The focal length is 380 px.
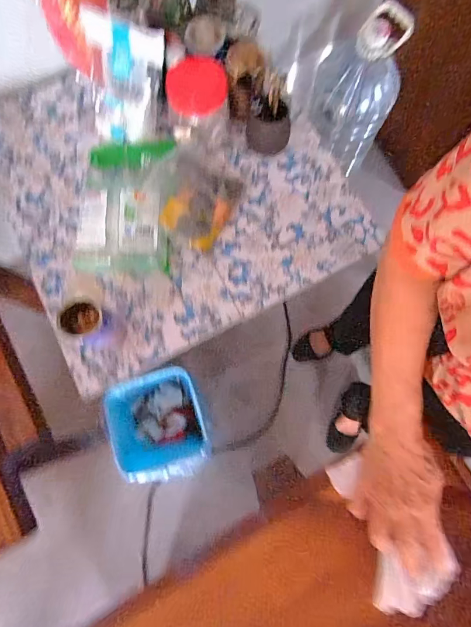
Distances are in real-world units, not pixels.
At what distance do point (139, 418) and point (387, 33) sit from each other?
113.6 centimetres

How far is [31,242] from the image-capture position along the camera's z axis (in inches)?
26.29

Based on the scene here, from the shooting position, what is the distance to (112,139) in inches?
26.09

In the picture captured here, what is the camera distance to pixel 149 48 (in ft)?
1.86

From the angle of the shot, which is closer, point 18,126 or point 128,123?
point 128,123

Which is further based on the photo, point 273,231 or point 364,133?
point 364,133

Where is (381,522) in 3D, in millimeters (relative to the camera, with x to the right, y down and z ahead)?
(156, 224, 402)

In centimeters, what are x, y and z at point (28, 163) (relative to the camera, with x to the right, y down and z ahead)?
(-39.4, -28.7, 71.6)

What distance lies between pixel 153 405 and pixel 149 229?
1.955ft

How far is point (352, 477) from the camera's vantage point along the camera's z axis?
428 mm

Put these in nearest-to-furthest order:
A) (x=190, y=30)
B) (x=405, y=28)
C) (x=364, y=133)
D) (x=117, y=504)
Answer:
1. (x=190, y=30)
2. (x=405, y=28)
3. (x=364, y=133)
4. (x=117, y=504)

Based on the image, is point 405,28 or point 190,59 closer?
point 190,59

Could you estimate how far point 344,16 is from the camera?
41.12 inches

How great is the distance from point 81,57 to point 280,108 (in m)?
0.39

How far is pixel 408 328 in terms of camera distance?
359 mm

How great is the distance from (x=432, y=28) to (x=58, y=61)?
2.711 ft

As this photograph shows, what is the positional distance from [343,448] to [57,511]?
3.363 ft

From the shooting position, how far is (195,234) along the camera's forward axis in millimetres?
660

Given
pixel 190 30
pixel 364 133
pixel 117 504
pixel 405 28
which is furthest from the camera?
pixel 117 504

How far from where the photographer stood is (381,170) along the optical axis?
1330 millimetres

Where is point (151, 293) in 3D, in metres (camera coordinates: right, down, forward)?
(-0.148, -0.034, 0.661)

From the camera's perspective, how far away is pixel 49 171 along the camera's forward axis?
0.71 meters

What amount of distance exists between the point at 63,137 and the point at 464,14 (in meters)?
0.91
